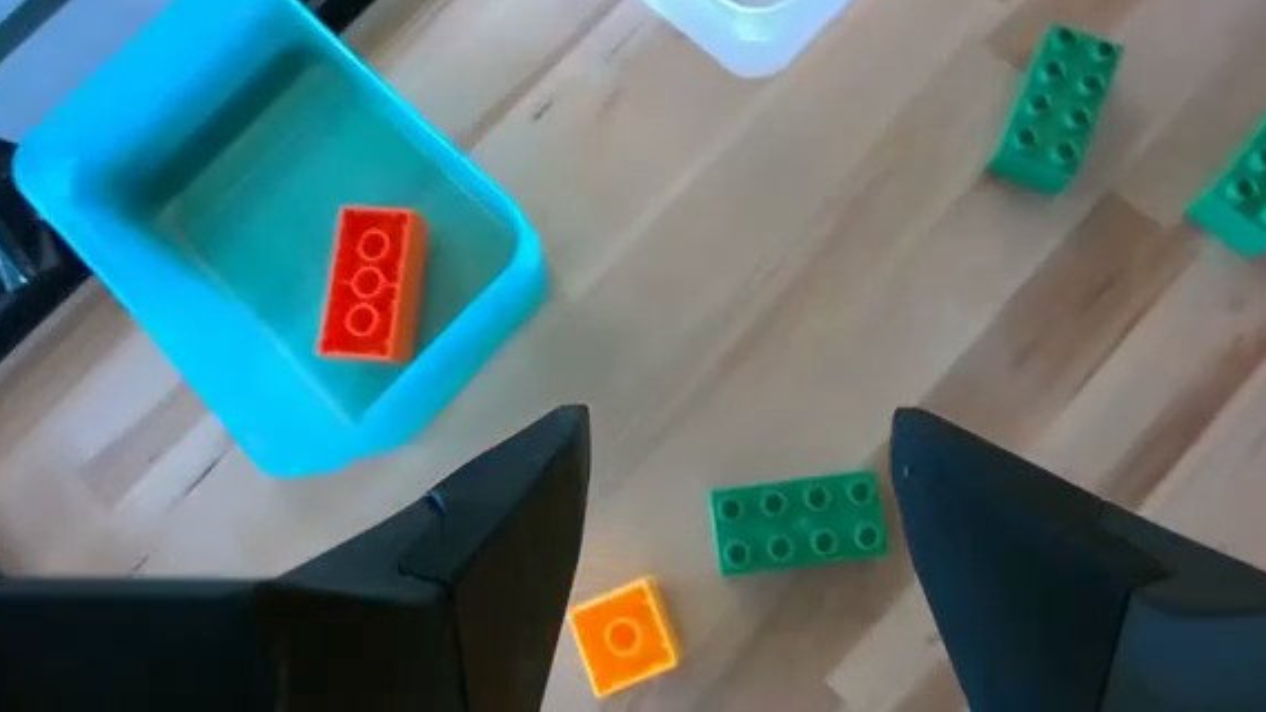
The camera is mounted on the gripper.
Give your best guess for how wide the red block seen at x=372, y=283 is.
Options: 0.024 m | 0.037 m
Answer: 0.037 m
wondering how long the red block seen at x=372, y=283 is
Options: 0.066 m | 0.041 m | 0.106 m | 0.170 m
Answer: 0.066 m
Roughly how far is the green block seen at x=799, y=523 from the small orange block seen at x=619, y=639 in the actual scene?
Options: 0.047 m | 0.079 m
Answer: 0.079 m
narrower than 0.061 m, the green block seen at x=799, y=523?
Options: Yes | No
Answer: Yes
How far away from the viewer does the small orange block seen at x=619, y=639 sit?
Options: 0.266 m | 0.144 m
Answer: 0.266 m
Give me a length estimate for the green block seen at x=799, y=523.
Options: 0.030 m | 0.064 m | 0.136 m | 0.014 m
Answer: 0.064 m
Distance of the green block seen at x=799, y=523 from the lens?
Options: 0.183 m | 0.266 m
Answer: 0.266 m
